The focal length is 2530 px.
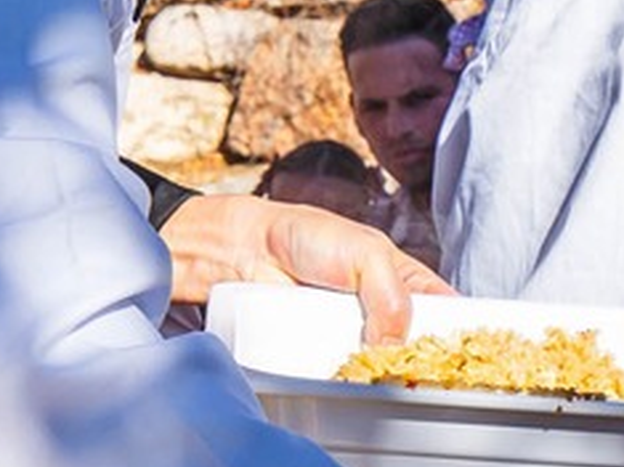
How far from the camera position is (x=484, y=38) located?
2288mm

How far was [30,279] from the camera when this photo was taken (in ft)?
3.33

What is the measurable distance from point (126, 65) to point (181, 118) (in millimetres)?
6767

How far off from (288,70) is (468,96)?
5968 millimetres

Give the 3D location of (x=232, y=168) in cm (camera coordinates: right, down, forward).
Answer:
(-26, -21, 830)

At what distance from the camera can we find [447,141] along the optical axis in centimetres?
229

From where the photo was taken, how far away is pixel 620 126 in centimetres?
205

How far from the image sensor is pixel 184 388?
102 centimetres

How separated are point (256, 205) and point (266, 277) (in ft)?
0.17

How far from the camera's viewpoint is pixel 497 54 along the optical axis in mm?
2232

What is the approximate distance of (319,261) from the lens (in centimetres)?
171

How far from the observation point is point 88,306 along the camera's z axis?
1.01 metres

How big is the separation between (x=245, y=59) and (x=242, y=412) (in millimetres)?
7327

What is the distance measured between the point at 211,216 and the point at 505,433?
33 centimetres

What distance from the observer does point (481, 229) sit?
219cm

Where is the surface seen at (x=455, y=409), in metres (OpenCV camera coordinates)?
(0.09, 0.11, 1.53)

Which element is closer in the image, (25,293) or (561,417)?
(25,293)

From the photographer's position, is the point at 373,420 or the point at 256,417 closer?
the point at 256,417

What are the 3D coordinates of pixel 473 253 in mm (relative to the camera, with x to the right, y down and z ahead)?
(141, 17, 2208)

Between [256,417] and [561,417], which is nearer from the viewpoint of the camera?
[256,417]

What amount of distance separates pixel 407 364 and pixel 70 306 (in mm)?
652
